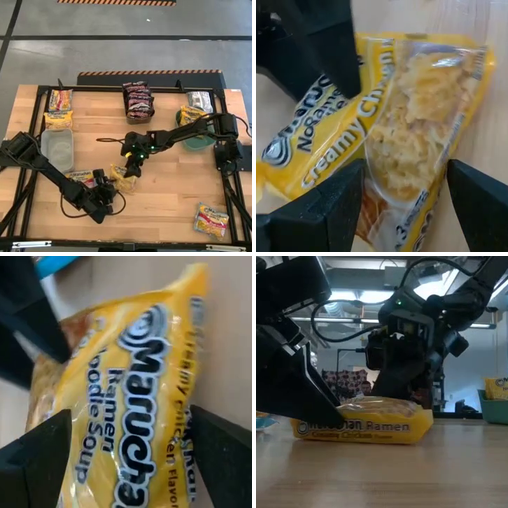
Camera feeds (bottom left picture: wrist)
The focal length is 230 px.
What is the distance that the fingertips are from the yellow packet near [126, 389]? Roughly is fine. 2 centimetres
